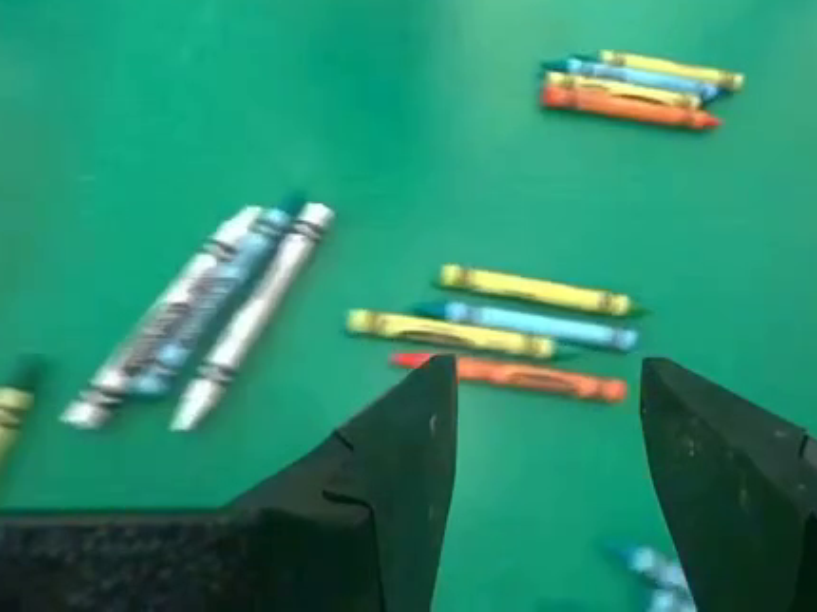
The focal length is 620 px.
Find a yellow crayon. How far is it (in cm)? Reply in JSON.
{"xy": [487, 282], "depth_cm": 24.6}
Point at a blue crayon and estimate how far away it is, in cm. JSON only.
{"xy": [580, 333], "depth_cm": 25.0}
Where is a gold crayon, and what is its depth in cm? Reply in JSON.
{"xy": [390, 325], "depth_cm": 23.1}
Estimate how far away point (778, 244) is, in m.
0.297
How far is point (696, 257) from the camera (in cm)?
28.2
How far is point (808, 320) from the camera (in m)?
0.288
